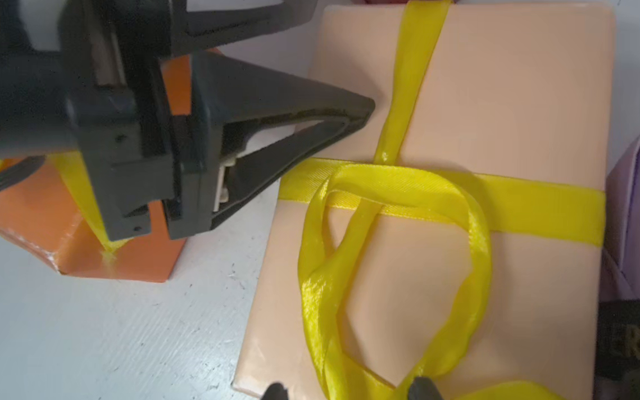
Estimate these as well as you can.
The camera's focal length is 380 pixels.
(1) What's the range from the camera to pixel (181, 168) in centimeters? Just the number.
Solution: 11.2
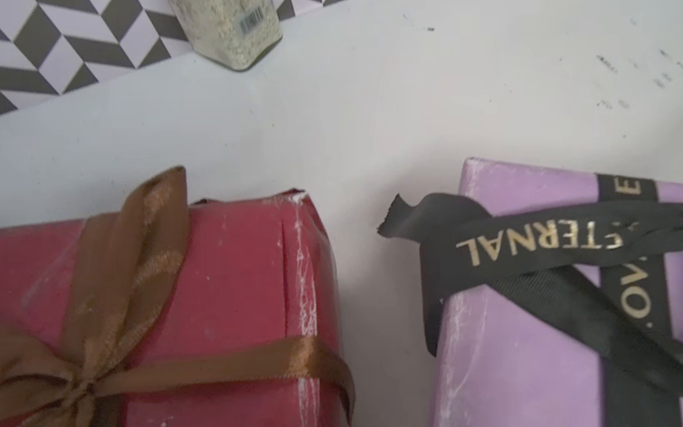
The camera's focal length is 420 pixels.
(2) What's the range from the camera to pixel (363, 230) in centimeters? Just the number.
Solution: 25.8
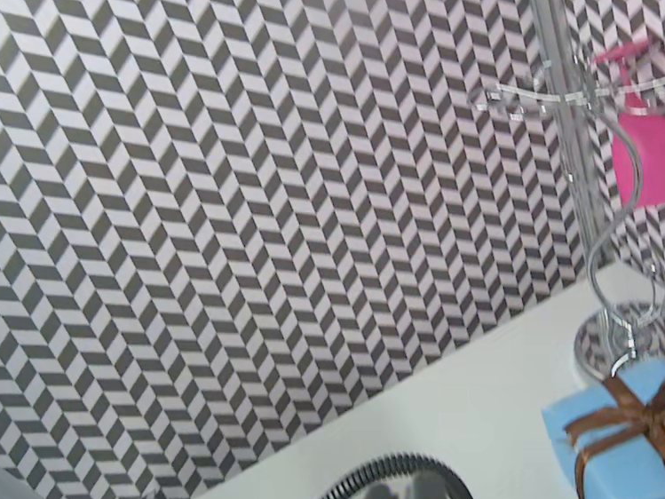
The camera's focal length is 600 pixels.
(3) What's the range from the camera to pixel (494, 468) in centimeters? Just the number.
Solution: 66.8
